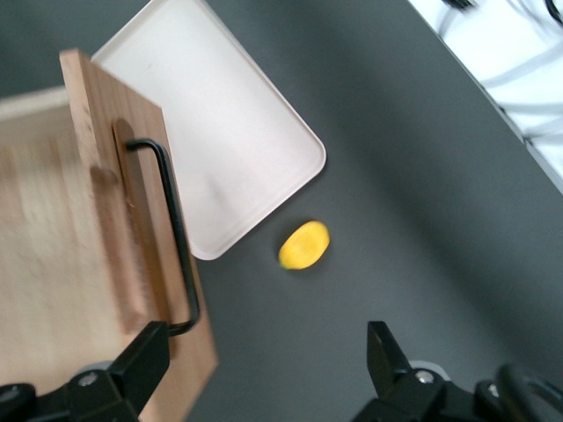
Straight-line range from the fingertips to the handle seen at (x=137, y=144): 203 mm.
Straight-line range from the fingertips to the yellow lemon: 340 mm.
